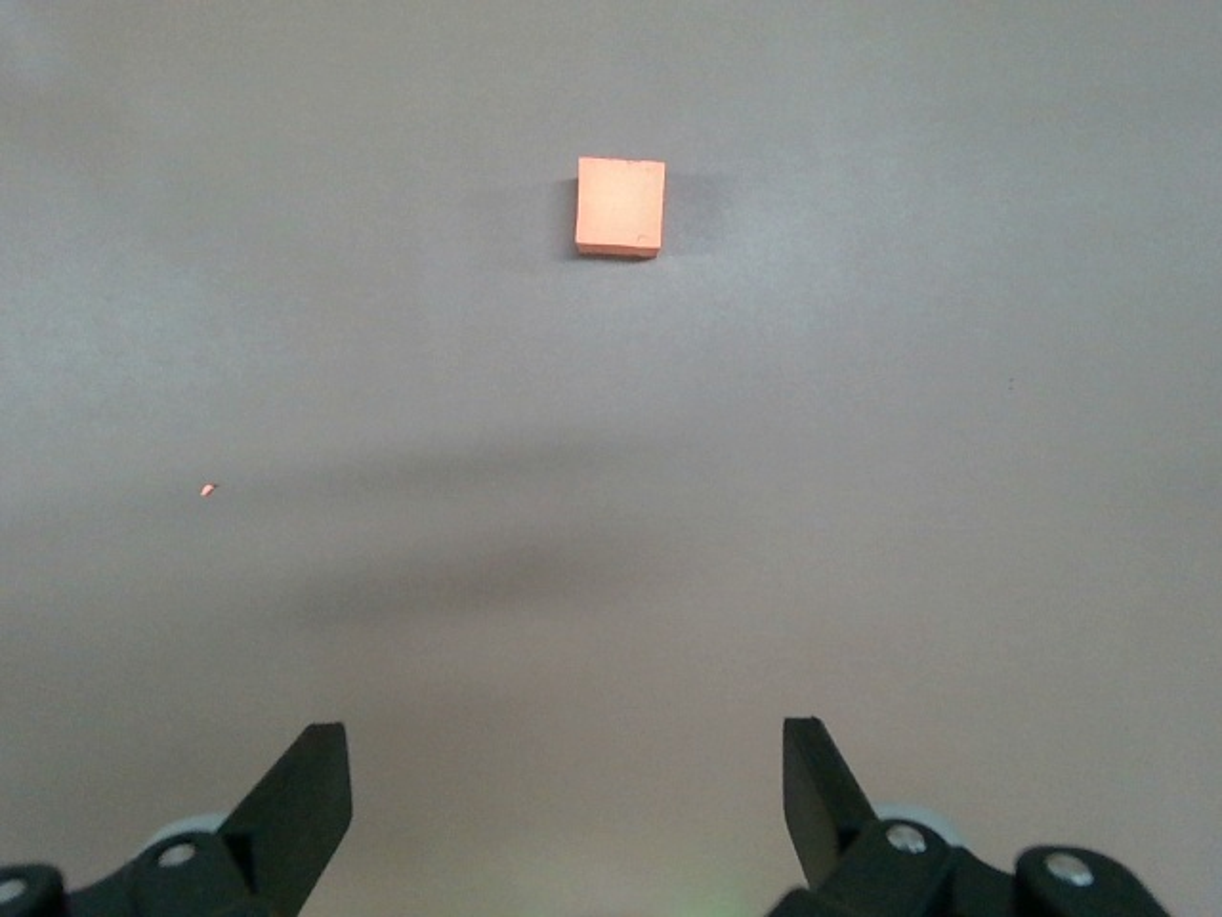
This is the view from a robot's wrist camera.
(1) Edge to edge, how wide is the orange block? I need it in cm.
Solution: I'd say 5.9 centimetres.
